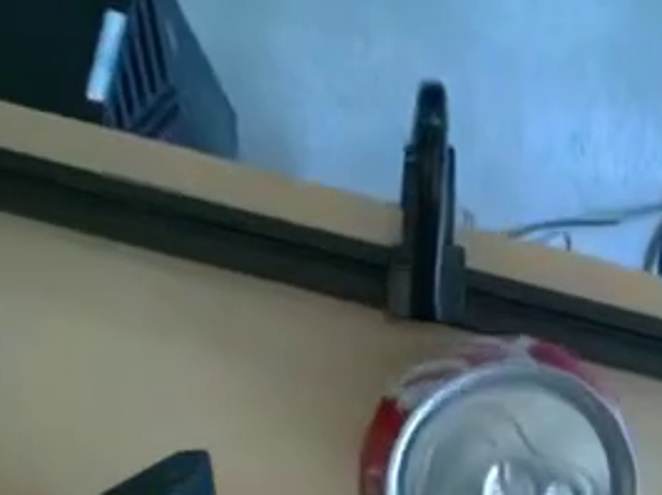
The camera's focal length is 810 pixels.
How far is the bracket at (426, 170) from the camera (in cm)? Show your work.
Physical span ≈ 8.2 cm
Opposite edges: (426, 83), (426, 319)
Span in pixels = 319 − 83 = 236 px
Distance from the camera = focal length × physical span / span in pixels = 810 × 8.2 / 236 = 28.1 cm
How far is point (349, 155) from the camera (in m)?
1.275
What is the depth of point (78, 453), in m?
0.295
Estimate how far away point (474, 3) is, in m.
1.290
